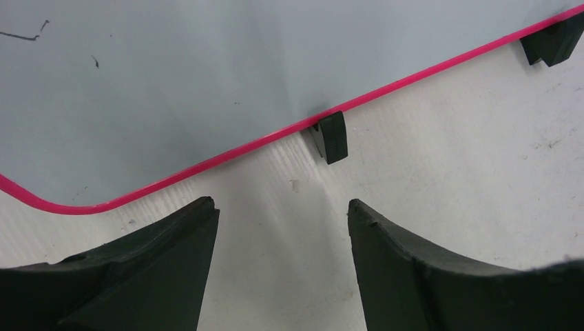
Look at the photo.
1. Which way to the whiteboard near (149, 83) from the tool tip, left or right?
left
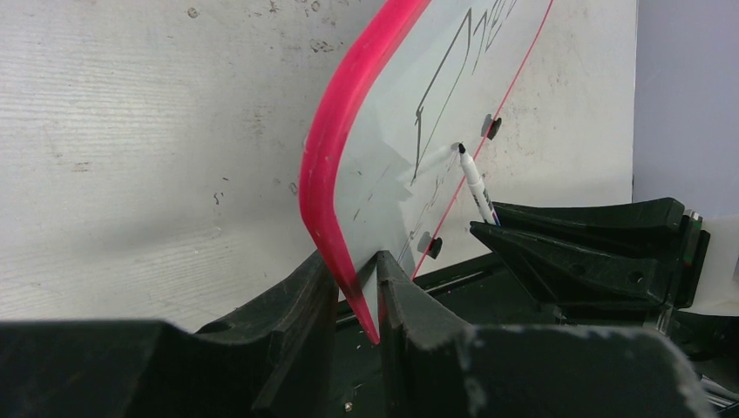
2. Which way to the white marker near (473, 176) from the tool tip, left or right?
right
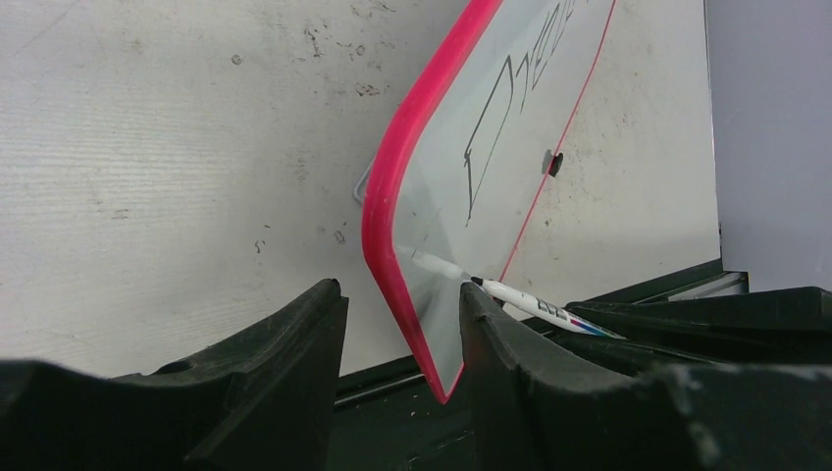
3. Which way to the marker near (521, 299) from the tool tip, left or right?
right
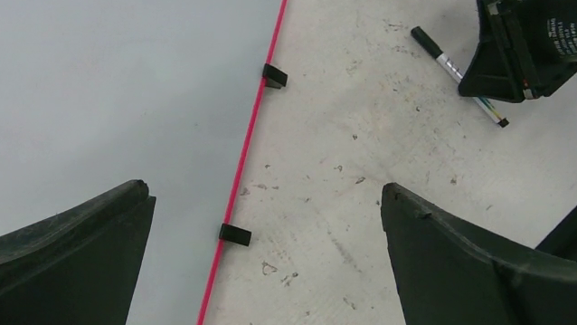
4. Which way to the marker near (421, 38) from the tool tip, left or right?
right
